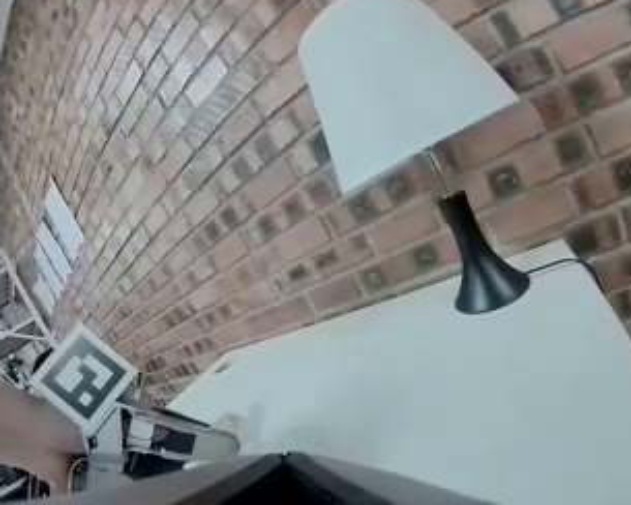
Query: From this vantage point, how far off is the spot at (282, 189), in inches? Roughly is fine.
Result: 23 inches
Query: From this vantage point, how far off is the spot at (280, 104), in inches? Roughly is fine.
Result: 20 inches
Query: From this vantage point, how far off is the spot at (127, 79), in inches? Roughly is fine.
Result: 25 inches
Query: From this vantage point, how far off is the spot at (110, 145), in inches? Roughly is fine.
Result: 30 inches
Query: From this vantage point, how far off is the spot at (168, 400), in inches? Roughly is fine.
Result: 45 inches
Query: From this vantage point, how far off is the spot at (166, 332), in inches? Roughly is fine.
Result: 37 inches
